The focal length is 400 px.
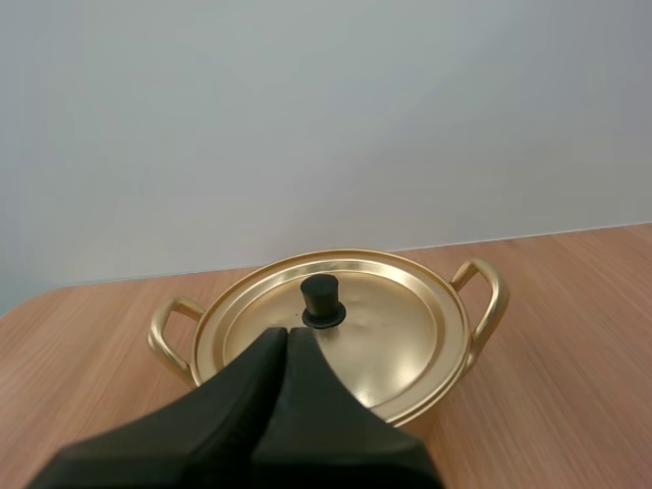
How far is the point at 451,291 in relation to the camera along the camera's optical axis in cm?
24.3

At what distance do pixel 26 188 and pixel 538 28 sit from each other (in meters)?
0.501

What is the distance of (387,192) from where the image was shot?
0.413 meters

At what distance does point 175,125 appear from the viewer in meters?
0.364

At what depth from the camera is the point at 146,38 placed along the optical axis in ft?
1.067

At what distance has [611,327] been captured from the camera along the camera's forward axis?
0.309 metres

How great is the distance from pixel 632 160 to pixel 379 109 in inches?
10.96

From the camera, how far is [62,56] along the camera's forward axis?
1.079 feet

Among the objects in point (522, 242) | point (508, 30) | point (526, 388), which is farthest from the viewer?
point (522, 242)

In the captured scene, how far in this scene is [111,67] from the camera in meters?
0.335

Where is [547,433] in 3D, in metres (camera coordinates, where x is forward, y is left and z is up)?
(0.239, -0.130, -0.116)

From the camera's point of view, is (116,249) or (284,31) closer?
(284,31)

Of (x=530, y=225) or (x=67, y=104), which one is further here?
(x=530, y=225)

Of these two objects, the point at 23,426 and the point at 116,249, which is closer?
the point at 23,426

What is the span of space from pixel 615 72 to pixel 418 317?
32.9 cm

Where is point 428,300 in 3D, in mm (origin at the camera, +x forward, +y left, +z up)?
(245, -59, -35)

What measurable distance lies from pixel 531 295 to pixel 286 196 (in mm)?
250

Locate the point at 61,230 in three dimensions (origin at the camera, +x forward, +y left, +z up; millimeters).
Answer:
(412, 285, 14)

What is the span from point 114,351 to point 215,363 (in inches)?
7.34

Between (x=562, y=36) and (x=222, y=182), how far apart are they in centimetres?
34.1

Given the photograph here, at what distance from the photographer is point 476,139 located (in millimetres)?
391

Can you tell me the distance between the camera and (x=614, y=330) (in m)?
0.305

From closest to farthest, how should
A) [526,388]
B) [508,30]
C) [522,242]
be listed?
[526,388], [508,30], [522,242]
